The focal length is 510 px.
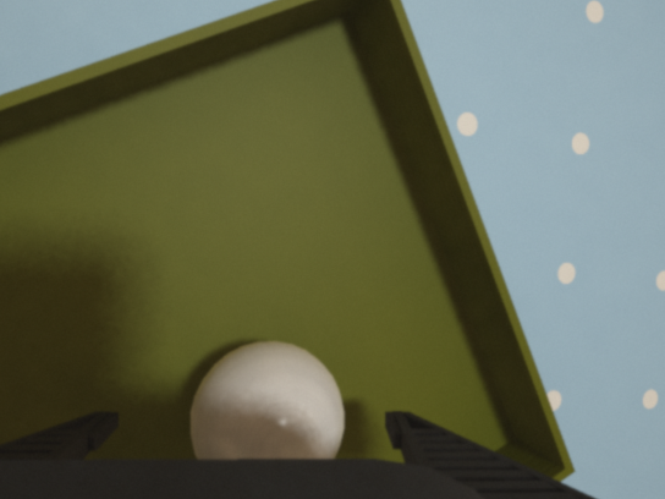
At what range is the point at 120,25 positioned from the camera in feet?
0.45

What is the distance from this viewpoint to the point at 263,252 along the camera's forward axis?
15.2 cm

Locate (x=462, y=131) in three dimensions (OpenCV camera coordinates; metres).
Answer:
(0.044, -0.040, 0.173)

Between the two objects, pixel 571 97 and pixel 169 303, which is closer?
pixel 169 303

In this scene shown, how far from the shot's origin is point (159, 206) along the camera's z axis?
14.2 centimetres

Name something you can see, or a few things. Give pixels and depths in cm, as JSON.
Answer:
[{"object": "tray", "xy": [225, 240], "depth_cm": 14.8}, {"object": "ball", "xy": [268, 406], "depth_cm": 11.7}]

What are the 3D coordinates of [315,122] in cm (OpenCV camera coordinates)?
(-0.5, -3.8, 15.4)

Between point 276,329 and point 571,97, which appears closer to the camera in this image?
point 276,329

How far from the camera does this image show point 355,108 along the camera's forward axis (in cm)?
15.8

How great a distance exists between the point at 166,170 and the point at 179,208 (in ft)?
0.04

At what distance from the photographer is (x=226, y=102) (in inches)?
5.73

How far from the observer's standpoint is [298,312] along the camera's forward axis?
0.513ft

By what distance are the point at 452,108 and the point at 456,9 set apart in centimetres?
3.2

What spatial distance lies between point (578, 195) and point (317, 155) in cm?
10.2

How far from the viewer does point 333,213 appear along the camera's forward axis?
6.21 inches

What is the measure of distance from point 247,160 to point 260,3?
0.05 m

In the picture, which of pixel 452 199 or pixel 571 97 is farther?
pixel 571 97

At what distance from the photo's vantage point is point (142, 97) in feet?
0.46
